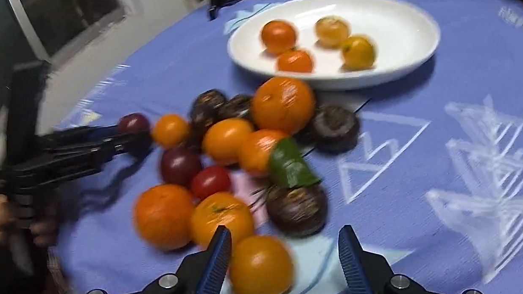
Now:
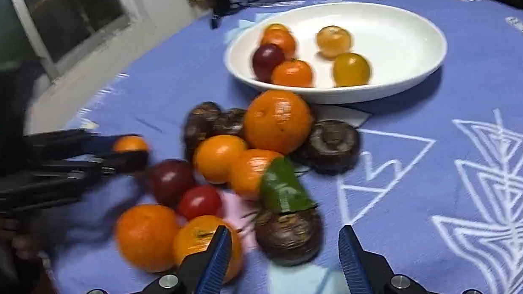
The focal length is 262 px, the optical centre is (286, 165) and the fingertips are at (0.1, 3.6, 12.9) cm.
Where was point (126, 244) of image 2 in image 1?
[144, 222]
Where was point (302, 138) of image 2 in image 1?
[305, 121]
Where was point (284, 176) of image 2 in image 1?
[291, 154]
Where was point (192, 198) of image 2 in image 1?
[203, 179]
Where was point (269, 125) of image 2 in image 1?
[276, 108]
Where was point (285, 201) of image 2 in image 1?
[292, 177]
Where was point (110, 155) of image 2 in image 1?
[121, 136]
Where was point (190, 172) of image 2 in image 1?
[199, 156]
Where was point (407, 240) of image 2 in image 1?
[403, 214]
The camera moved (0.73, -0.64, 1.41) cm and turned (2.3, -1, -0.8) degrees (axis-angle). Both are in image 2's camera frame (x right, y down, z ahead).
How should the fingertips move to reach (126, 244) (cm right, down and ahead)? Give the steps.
Match in image 1: (144, 222)
Lens distortion: too large to triangulate
Depth ≈ 13.0 cm
Right of the camera ≈ -9.5 cm
Down from the camera ≈ 4.7 cm
Offset = (right, down, depth) − fingertips = (-9.5, 4.7, 13.0) − (0.1, 3.6, 12.9) = (-9.6, 1.1, 0.1) cm
Between the fingers? no
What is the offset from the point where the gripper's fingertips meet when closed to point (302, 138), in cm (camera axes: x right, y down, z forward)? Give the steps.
Match in image 1: (305, 121)
Lens distortion: small
Without the rotation = (305, 121) rotated by (-2.3, 1, 0.8) degrees = (310, 132)
Disparity in x = 310 − 302 = 8 px, too small to triangulate
Depth ≈ 17.4 cm
Right of the camera = (x − centre x) × depth ÷ focal length = (302 − 286) × 17.4 ÷ 262 = 1.1 cm
Down from the camera = (y − centre y) × depth ÷ focal length = (138 − 165) × 17.4 ÷ 262 = -1.8 cm
Offset = (right, down, depth) − fingertips = (1.1, -1.8, 17.4) − (0.1, 3.6, 12.9) = (1.0, -5.4, 4.5) cm
Between the fingers? no
